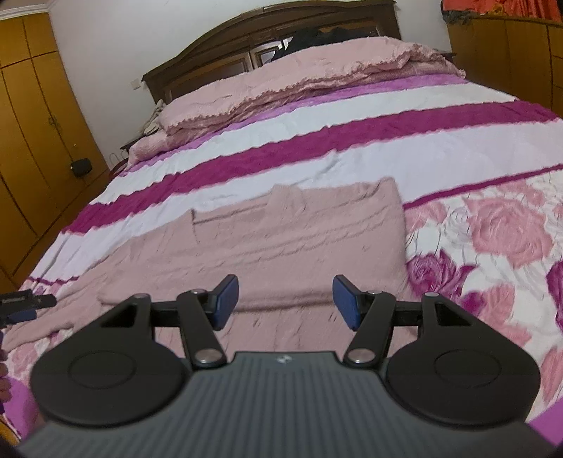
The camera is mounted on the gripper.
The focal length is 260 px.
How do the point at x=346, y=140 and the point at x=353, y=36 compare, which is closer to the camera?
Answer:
the point at x=346, y=140
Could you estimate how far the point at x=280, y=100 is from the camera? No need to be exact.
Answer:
about 1003 mm
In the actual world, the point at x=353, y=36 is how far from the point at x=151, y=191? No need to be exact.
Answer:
about 1427 mm
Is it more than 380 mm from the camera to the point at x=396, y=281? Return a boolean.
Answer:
false
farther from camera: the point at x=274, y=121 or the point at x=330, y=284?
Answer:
the point at x=274, y=121
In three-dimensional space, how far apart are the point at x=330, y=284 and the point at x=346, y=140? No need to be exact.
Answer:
about 386 mm
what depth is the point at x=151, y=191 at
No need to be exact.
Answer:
about 660 mm
